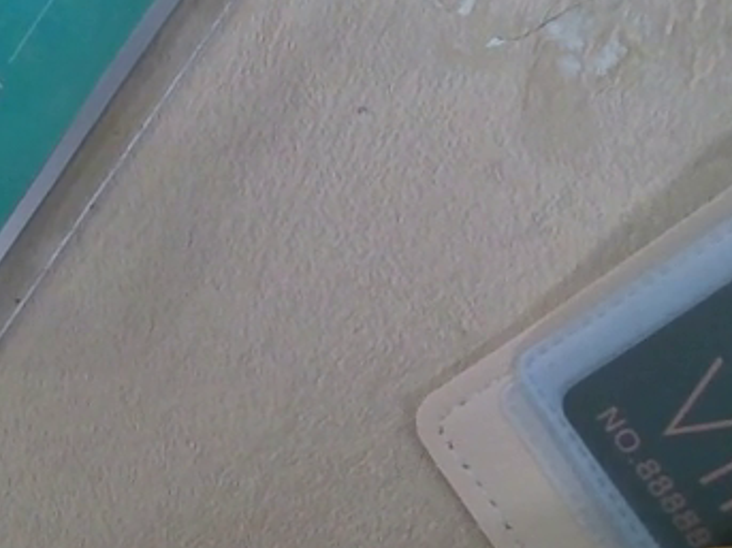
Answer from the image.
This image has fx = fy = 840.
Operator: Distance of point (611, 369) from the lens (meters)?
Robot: Roughly 0.108 m
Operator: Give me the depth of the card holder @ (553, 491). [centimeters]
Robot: Roughly 10.9 cm
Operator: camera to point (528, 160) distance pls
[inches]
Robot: Roughly 4.6 in
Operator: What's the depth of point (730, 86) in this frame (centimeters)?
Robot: Roughly 11.3 cm
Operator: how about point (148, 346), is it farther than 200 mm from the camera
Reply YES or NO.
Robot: NO
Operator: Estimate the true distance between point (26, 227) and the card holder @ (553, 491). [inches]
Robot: Roughly 3.6 in
